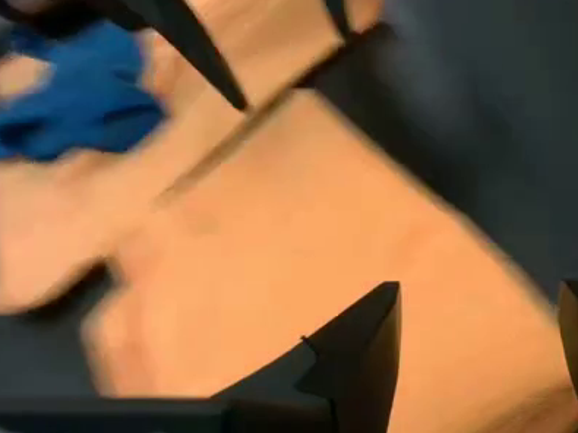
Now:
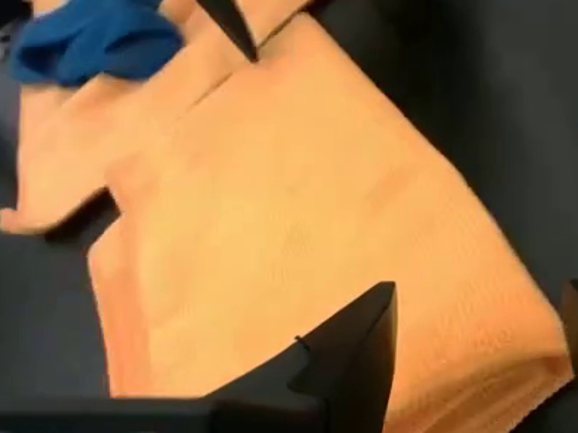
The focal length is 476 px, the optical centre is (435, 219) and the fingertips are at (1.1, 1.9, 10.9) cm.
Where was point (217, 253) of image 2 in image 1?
[232, 318]
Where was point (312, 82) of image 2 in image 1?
[315, 149]
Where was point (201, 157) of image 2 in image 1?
[207, 224]
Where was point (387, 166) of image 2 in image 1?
[402, 223]
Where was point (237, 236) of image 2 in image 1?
[252, 299]
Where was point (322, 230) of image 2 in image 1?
[342, 287]
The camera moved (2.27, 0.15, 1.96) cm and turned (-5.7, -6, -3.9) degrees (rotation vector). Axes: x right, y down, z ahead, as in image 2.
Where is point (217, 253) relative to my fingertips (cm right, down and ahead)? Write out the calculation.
In image 1: (232, 318)
Lens distortion: small
With the camera's turn undone = (232, 318) rotated by (5.7, 6, 3.9) degrees = (287, 255)
Parallax in x = 287 - 217 = 70 px
Pixels from centre = 287 - 435 = -148 px
Depth = (focal length · move right - pixels from centre · move ahead) / parallax = (476 · 2.27 - (-148) · 1.96) / 70 = (1080.52 - (-290.08)) / 70 = 1370.6 / 70 = 19.6 cm
Right of the camera = (x - centre x) · depth / focal length = (217 - 435) · 19.6 / 476 = -9.0 cm
Down from the camera = (y - centre y) · depth / focal length = (253 - 219) · 19.6 / 476 = 1.4 cm
Offset = (right, down, depth) - fingertips = (-9.0, 1.4, 19.6) - (1.1, 1.9, 10.9) = (-10.1, -0.5, 8.7) cm
Would the fingertips close on that exact spot? no
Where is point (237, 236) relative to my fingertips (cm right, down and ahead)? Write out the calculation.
In image 1: (252, 299)
Lens distortion: small
With the camera's turn undone = (252, 299) rotated by (5.7, 6, 3.9) degrees = (306, 239)
Parallax in x = 306 - 237 = 69 px
Pixels from centre = 306 - 435 = -129 px
Depth = (focal length · move right - pixels from centre · move ahead) / parallax = (476 · 2.27 - (-129) · 1.96) / 69 = (1080.52 - (-252.84)) / 69 = 1333.36 / 69 = 19.3 cm
Right of the camera = (x - centre x) · depth / focal length = (237 - 435) · 19.3 / 476 = -8.0 cm
Down from the camera = (y - centre y) · depth / focal length = (236 - 219) · 19.3 / 476 = 0.7 cm
Offset = (right, down, depth) - fingertips = (-8.0, 0.7, 19.3) - (1.1, 1.9, 10.9) = (-9.1, -1.2, 8.4) cm
Would the fingertips close on that exact spot? no
